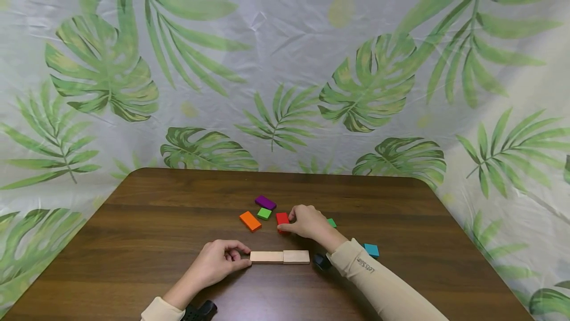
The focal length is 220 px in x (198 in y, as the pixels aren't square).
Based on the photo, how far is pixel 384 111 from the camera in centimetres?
56.1

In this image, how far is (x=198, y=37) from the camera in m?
0.435

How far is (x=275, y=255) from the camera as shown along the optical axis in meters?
0.488

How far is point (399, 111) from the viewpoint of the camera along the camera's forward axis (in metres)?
0.556

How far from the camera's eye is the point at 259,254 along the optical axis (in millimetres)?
488

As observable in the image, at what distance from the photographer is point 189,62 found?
1.547ft

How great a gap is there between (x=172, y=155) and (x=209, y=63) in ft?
1.160

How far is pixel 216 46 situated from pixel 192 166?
1.394 feet

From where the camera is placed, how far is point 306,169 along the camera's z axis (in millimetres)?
728

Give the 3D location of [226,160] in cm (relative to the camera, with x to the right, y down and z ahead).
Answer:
(-17.4, -0.4, 68.4)

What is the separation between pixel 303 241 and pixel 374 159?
1.205ft

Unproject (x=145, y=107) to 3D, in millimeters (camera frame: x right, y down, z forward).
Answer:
(-355, -158, 564)

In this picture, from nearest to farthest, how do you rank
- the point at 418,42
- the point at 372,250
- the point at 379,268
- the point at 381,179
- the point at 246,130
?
the point at 379,268
the point at 418,42
the point at 372,250
the point at 246,130
the point at 381,179

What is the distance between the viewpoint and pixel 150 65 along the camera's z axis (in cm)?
49.5

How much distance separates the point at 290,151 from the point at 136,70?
0.448 m

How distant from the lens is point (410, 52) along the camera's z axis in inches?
18.00

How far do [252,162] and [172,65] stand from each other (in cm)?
36.4

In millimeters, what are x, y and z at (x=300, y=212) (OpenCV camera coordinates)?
(46, 131, 498)

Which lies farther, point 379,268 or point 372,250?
point 372,250

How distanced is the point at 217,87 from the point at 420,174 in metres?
0.712

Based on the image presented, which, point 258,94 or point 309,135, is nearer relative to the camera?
point 258,94

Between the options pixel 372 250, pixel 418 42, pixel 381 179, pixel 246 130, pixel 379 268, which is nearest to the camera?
pixel 379 268

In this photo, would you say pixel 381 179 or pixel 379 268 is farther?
pixel 381 179
